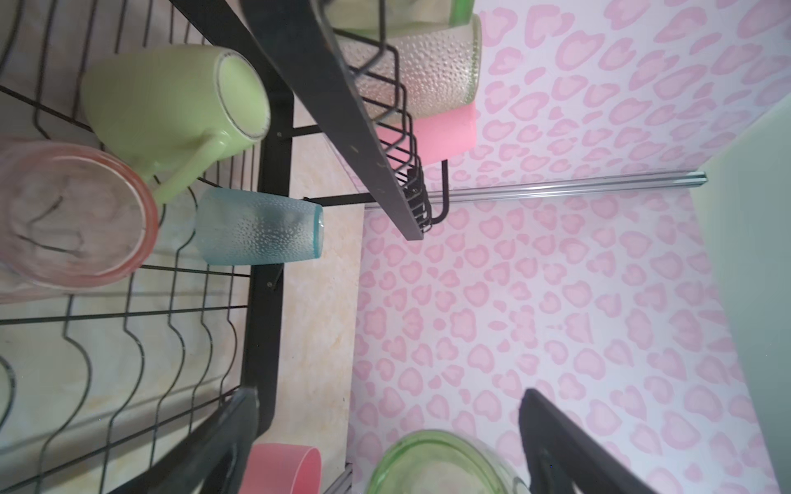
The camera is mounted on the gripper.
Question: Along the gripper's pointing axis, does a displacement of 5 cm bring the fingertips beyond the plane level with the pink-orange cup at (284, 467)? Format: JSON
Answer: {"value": false}

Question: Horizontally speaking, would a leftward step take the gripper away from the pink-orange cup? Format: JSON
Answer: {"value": false}

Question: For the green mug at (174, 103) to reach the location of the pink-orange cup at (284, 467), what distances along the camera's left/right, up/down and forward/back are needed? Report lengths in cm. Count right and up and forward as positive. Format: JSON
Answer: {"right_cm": 2.7, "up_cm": -32.5, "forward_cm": 12.9}

